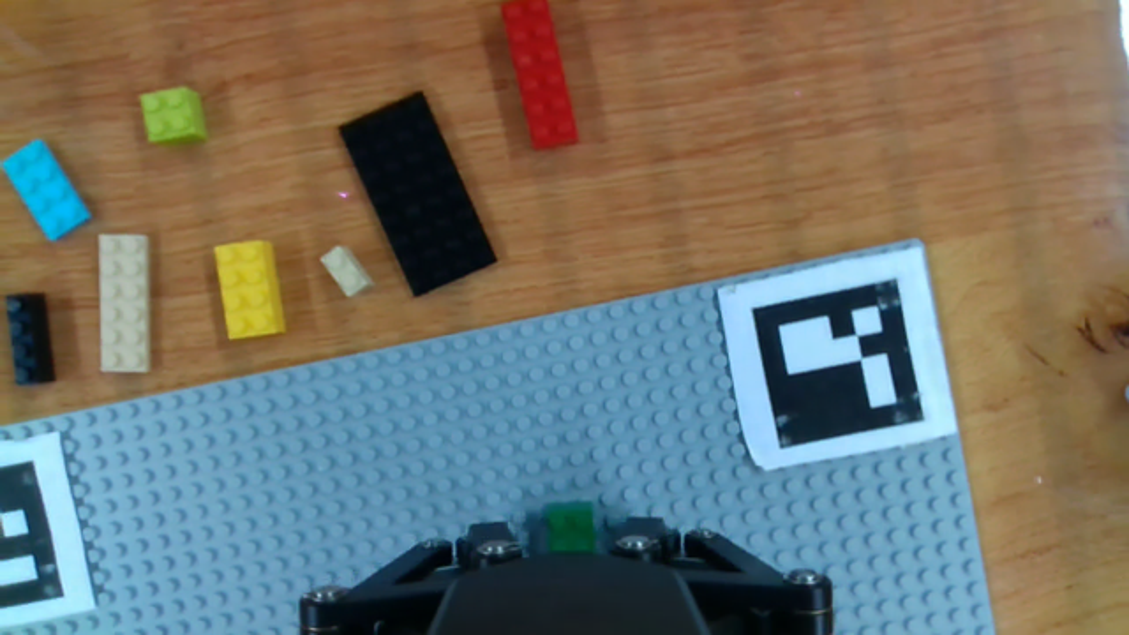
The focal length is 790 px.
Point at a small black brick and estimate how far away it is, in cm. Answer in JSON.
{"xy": [29, 339], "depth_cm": 27.6}
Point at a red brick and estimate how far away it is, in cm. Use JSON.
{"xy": [537, 71], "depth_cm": 26.6}
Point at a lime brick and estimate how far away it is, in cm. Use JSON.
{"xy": [173, 115], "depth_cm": 27.0}
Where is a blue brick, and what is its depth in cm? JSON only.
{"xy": [43, 187], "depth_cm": 27.9}
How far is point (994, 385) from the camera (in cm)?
27.8
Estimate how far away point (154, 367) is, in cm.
28.5
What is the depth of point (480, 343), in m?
0.279
